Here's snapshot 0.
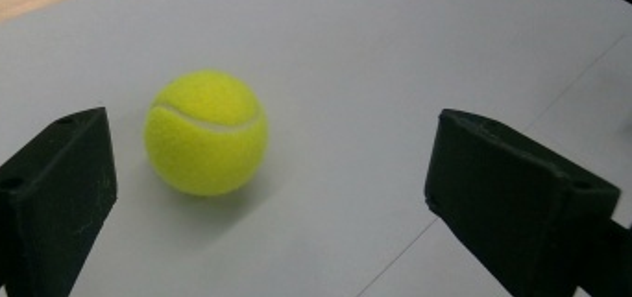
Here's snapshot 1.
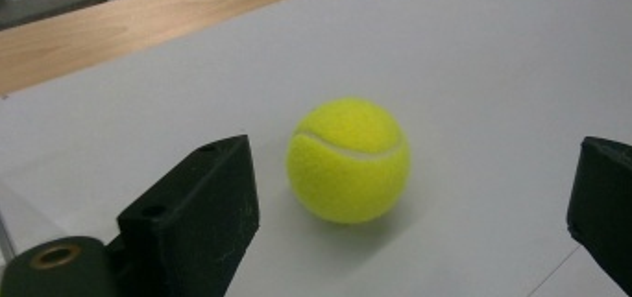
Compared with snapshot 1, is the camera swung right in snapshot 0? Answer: Yes.
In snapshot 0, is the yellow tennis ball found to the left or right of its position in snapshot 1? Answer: Left.
